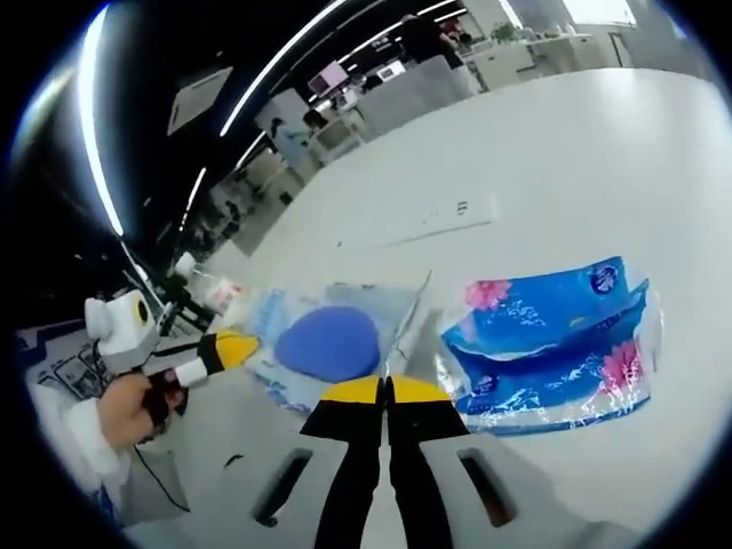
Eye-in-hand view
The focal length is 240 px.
How far away does the point at (488, 421) sit from the point where this was shot?
A: 23.7 cm
B: 11.3 cm
Answer:
B
Compute the depth of the point at (257, 368) in camera coordinates.
A: 20.4 cm
B: 9.1 cm
C: 13.6 cm
Answer:
A
Range to the point at (376, 395)?
A: 19.7 cm
B: 9.3 cm
C: 13.5 cm
Answer:
B
How far off is the point at (389, 269) from whoever took this picture?
A: 38.3 cm
B: 26.9 cm
C: 54.5 cm
Answer:
B
